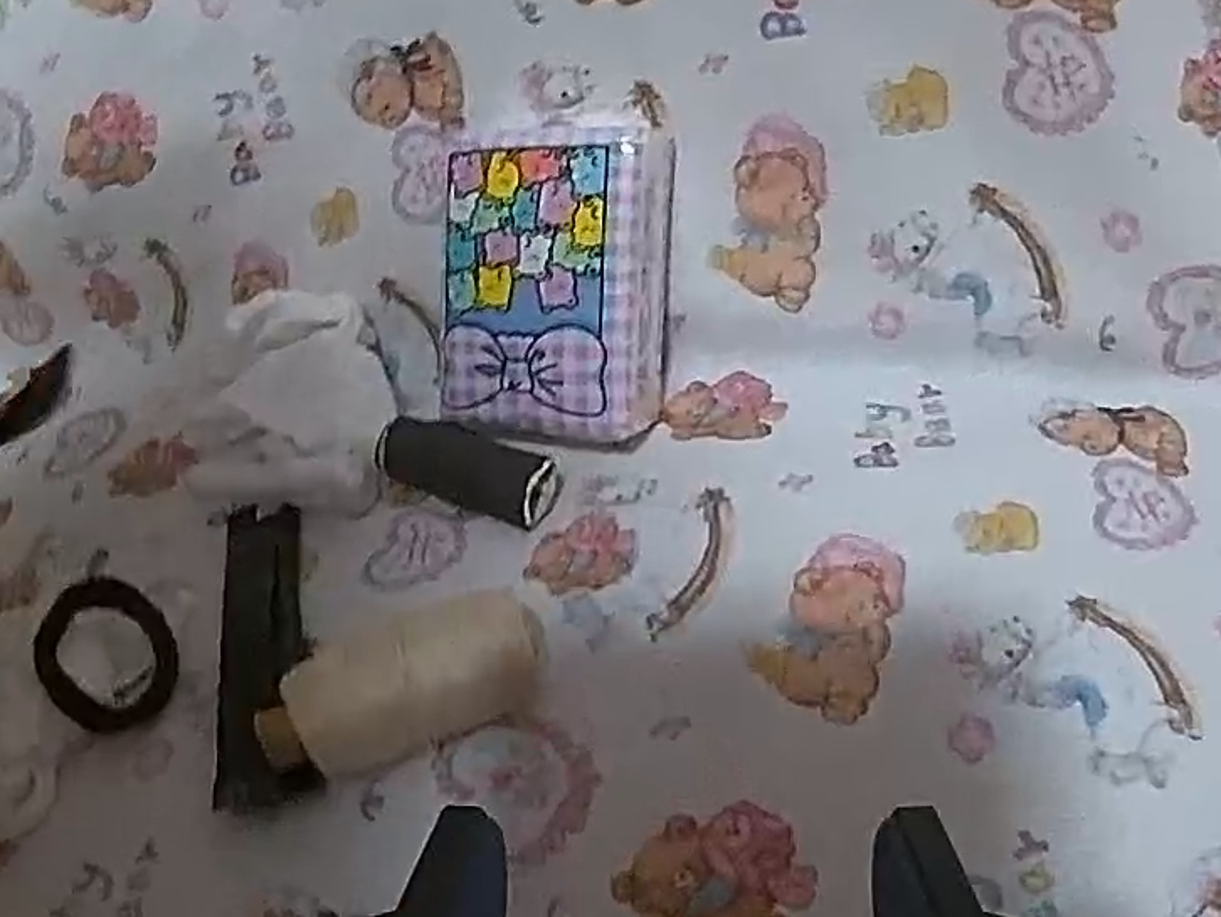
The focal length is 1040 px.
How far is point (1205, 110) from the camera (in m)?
0.20
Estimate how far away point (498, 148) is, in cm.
22.6
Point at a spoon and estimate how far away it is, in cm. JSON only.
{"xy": [21, 409], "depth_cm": 30.7}
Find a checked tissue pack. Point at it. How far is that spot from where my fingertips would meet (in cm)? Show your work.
Where the fingertips would meet: pixel (699, 850), depth ~ 12.9 cm
Checked tissue pack: pixel (550, 291), depth ~ 23.1 cm
Ahead = object depth - fingertip depth = 23.1 - 12.9 = 10.2 cm
Right of the fingertips ~ -3.3 cm
Down from the fingertips ~ -9.9 cm
Distance = sqrt(ahead**2 + right**2 + down**2) = sqrt(10.2**2 + (-3.3)**2 + (-9.9)**2) = 14.6 cm
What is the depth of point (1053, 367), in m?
0.25
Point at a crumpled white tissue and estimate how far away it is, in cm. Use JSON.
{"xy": [298, 409], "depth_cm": 26.6}
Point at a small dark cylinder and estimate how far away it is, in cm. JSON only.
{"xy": [466, 460], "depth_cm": 23.7}
